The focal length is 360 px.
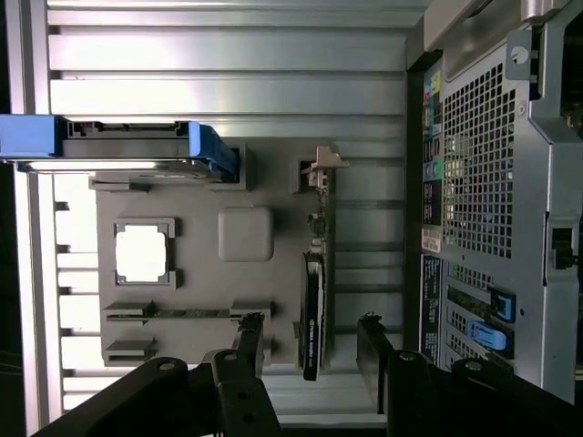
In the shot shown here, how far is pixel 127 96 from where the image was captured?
326 mm

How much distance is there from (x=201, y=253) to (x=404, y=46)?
0.865 feet

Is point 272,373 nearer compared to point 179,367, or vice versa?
point 179,367

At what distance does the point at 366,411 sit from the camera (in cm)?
34.5

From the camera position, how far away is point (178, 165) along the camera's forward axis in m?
0.185

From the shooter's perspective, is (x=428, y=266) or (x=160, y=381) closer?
(x=160, y=381)

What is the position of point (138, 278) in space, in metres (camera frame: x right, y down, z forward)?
(-0.134, 0.048, 0.314)

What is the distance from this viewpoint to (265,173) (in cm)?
32.7

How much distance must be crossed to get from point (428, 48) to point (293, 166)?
135 millimetres

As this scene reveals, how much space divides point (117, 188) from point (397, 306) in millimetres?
268

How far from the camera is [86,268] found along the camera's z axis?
33.6 cm

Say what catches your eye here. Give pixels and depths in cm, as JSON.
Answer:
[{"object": "gpu", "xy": [311, 309], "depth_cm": 25.7}]

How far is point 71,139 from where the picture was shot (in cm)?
17.6

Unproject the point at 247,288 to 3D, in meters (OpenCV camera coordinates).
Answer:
(-0.040, 0.060, 0.332)

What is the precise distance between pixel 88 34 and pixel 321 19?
8.36 inches

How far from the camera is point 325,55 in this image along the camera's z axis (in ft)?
1.064

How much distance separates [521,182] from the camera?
0.185 meters

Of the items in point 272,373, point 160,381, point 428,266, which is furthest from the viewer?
point 272,373
